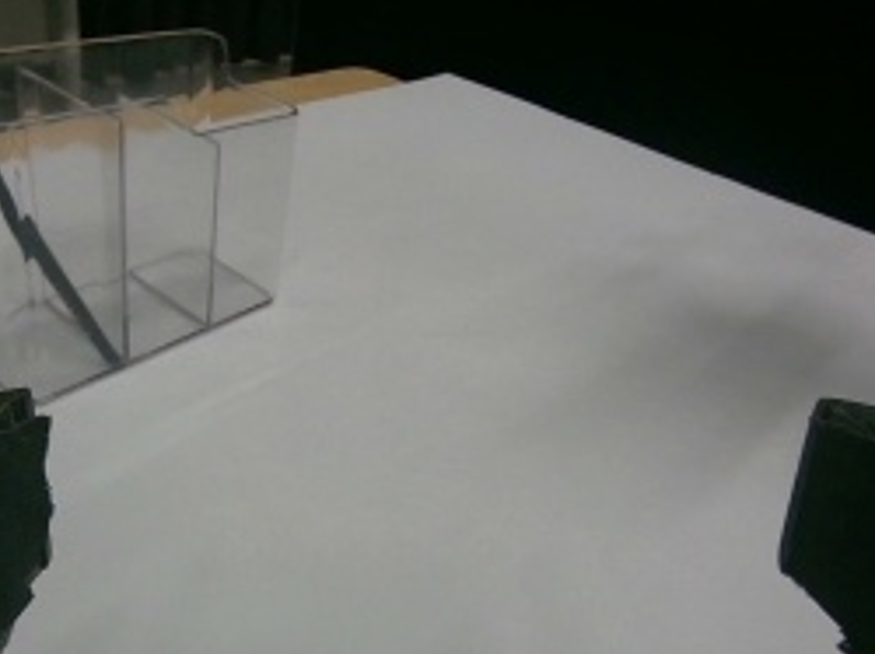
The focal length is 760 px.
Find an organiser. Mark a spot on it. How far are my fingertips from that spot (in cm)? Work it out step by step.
Where the fingertips would meet: at (407, 446), depth ≈ 11.4 cm
Organiser: at (103, 159), depth ≈ 23.7 cm
Ahead = object depth - fingertip depth = 23.7 - 11.4 = 12.3 cm
Right of the fingertips ≈ -8.5 cm
Down from the fingertips ≈ -8.2 cm
Distance = √(ahead² + right² + down²) = √(12.3² + (-8.5)² + (-8.2)²) = 17.1 cm
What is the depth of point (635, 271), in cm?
43.0
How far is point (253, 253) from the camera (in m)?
0.318
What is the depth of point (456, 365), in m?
0.328
